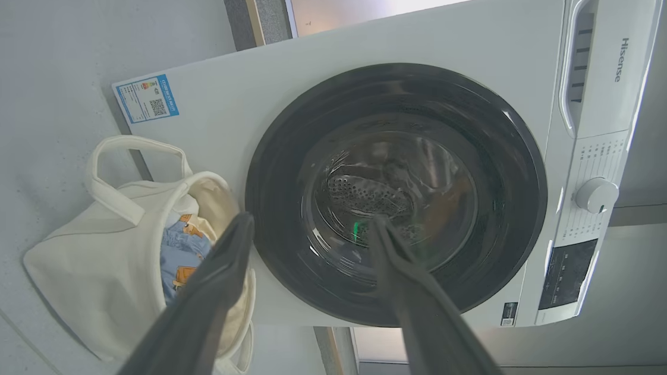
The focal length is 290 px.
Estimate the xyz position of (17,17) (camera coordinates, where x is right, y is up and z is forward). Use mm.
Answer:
(-455, 246, 373)

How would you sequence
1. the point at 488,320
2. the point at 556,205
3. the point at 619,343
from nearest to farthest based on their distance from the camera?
the point at 556,205
the point at 488,320
the point at 619,343

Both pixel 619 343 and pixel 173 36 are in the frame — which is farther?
pixel 619 343

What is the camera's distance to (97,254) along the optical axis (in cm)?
34.9

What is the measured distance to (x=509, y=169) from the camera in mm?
435

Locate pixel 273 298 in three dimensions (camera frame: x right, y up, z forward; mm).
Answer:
(-143, -260, 683)

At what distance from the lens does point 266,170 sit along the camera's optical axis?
1.596ft

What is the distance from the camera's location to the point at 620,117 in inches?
16.48

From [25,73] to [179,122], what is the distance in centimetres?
21.7

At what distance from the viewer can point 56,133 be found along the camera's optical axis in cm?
42.0

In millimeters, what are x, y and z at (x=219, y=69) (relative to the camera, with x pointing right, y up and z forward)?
(-182, 189, 458)

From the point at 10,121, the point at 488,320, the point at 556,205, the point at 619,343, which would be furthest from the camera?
the point at 619,343

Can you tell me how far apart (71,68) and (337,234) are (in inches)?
21.84

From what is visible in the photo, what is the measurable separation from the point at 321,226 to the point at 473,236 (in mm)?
279

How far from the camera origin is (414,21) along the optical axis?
396 millimetres

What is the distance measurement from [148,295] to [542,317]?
722 millimetres

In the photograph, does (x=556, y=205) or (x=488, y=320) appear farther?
(x=488, y=320)

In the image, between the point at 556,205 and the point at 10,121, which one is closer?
the point at 10,121

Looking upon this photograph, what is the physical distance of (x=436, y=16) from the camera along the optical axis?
15.28 inches

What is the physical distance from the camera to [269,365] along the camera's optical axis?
1091 mm

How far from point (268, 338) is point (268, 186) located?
846mm

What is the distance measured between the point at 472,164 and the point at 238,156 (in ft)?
1.286

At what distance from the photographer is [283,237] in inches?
21.51
